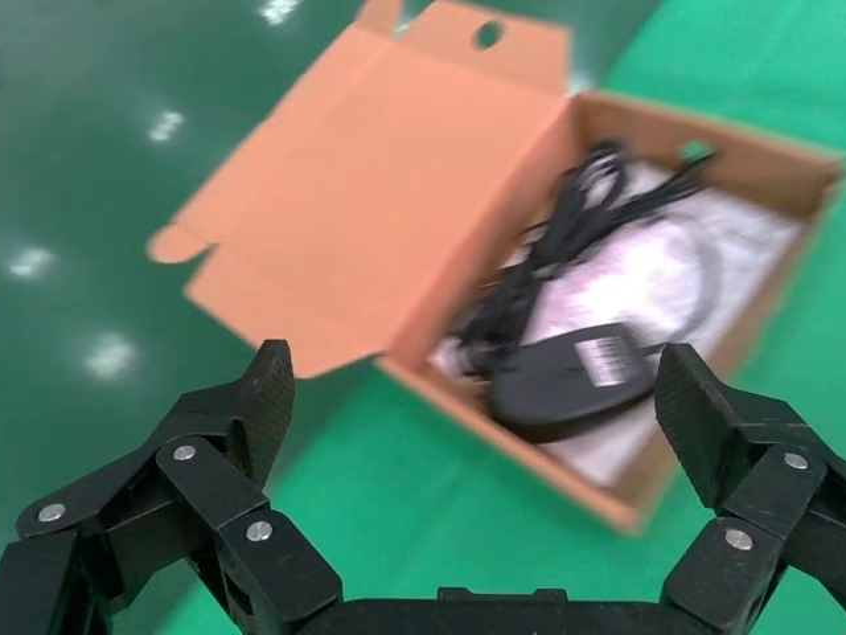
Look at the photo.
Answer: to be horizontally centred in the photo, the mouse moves left.
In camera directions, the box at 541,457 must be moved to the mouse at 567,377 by 0.02 m right, 0.04 m up and 0.02 m forward.
